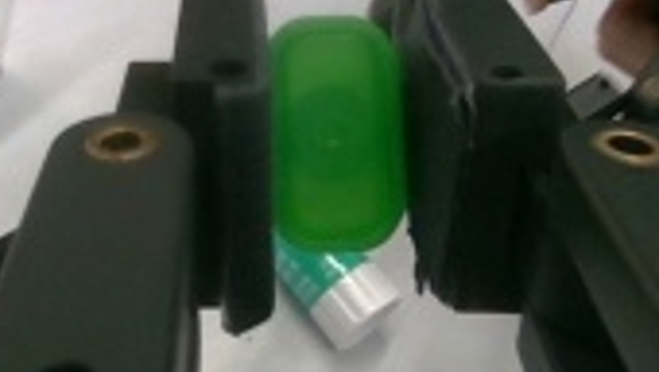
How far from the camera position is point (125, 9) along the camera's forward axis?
327 millimetres

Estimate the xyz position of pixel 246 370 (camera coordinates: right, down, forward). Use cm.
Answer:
(-2.5, 5.3, 24.8)

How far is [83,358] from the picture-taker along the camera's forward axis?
56 mm

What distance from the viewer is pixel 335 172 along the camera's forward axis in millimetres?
107

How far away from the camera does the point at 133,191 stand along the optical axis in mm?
72

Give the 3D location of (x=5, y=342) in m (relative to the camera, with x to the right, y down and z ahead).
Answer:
(-0.022, 0.011, 0.056)

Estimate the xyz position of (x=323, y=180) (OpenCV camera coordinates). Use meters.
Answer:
(-0.001, -0.001, 0.107)

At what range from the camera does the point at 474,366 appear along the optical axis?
282 mm

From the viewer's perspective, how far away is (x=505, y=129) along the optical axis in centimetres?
9.0

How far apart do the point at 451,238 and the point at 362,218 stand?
0.050ft

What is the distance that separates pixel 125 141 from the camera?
0.264 ft

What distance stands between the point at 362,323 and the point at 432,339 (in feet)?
0.136

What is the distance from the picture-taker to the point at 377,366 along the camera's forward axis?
0.268 meters

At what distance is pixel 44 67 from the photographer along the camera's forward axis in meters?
0.291
